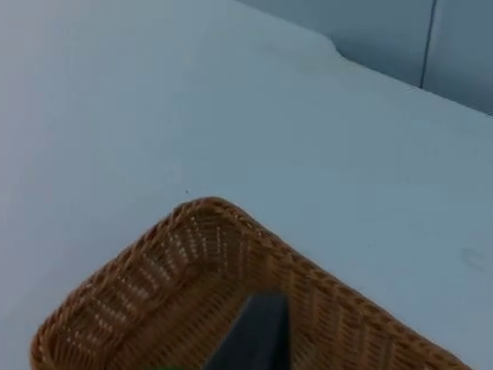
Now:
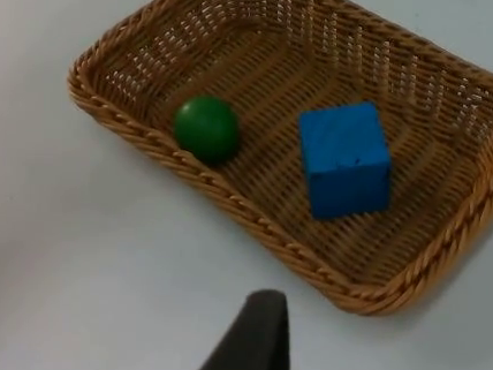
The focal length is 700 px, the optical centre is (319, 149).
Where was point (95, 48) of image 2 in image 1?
[58, 314]
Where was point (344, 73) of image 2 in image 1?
[300, 322]
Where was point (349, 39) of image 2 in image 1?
[305, 295]
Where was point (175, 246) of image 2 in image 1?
out of view
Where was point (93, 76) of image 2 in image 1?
[55, 345]
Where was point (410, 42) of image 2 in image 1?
[363, 308]
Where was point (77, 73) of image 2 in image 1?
[40, 343]
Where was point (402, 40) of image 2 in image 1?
[355, 306]
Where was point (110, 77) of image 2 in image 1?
[71, 339]
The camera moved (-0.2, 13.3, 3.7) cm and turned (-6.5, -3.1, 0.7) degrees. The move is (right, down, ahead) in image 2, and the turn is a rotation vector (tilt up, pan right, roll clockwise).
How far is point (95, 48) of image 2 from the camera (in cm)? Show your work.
In image 1: (58, 314)
Lens distortion: small
Corrected for the turn = (58, 314) rotated by (6.5, 3.1, -0.7) degrees = (107, 233)
Shift in y = 233 − 48 = 185 px
Pixels from centre = 233 − 149 = 84 px
Depth = (focal length × move down − pixels from centre × move ahead) / shift = (700 × 13.3 − 84 × 3.7) / 185 = (9310 − 310.8) / 185 = 8999.2 / 185 = 48.6 cm
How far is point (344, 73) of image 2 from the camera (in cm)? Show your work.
In image 1: (300, 322)
Lens distortion: small
Corrected for the turn = (300, 322) rotated by (6.5, 3.1, -0.7) degrees = (340, 240)
Shift in y = 240 − 73 = 167 px
Pixels from centre = 240 − 149 = 91 px
Depth = (focal length × move down − pixels from centre × move ahead) / shift = (700 × 13.3 − 91 × 3.7) / 167 = (9310 − 336.7) / 167 = 8973.3 / 167 = 53.7 cm
